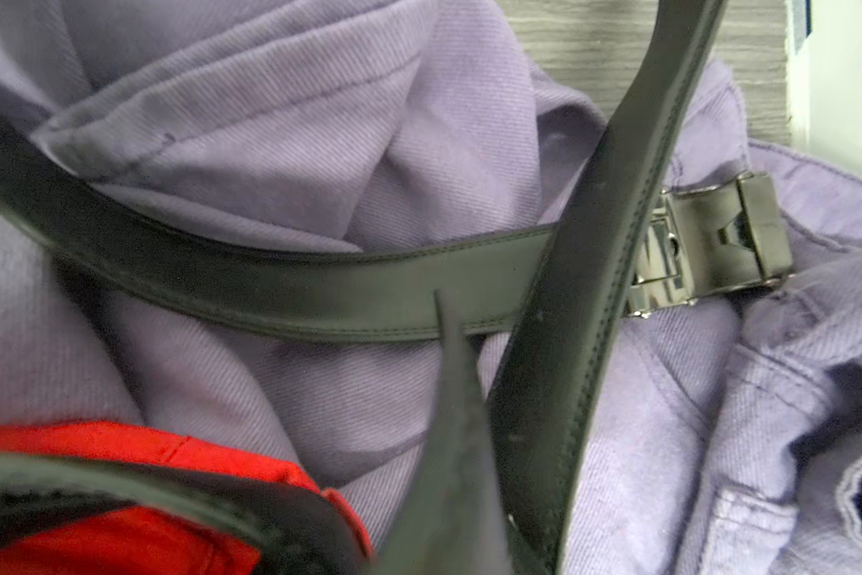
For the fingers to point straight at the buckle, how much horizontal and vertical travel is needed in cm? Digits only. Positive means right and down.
(+10.1, -4.7)
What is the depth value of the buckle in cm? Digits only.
12.7
